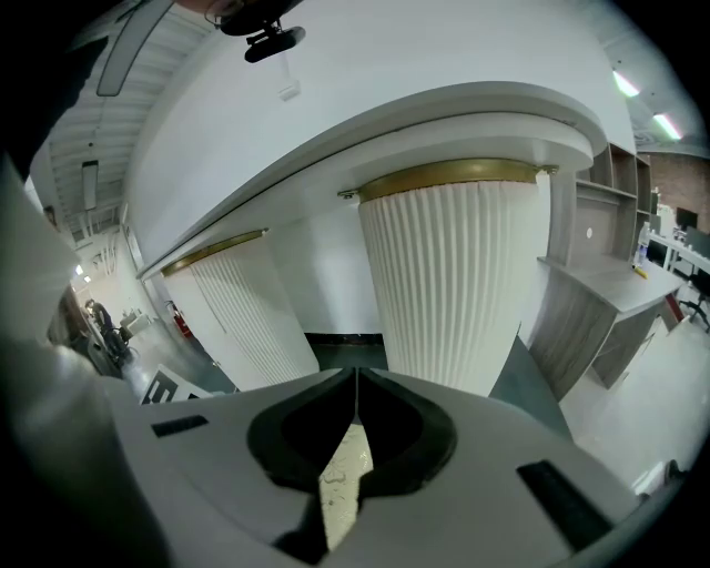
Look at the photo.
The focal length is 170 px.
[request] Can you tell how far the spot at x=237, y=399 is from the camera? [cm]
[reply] 5.9 cm
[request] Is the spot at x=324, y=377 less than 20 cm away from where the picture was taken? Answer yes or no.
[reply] Yes
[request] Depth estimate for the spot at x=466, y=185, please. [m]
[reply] 0.121 m
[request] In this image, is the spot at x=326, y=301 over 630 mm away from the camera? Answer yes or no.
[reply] Yes
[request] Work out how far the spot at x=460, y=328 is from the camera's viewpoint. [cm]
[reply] 19.5 cm
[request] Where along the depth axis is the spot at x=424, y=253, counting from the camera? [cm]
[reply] 17.5 cm
